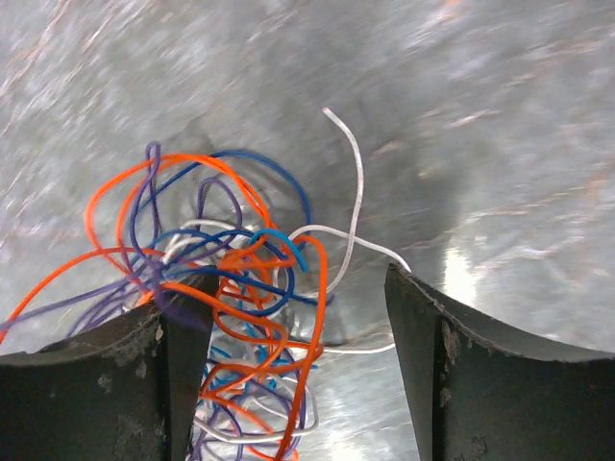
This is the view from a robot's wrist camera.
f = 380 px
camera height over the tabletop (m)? 0.153 metres.
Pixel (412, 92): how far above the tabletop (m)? 0.000 metres.
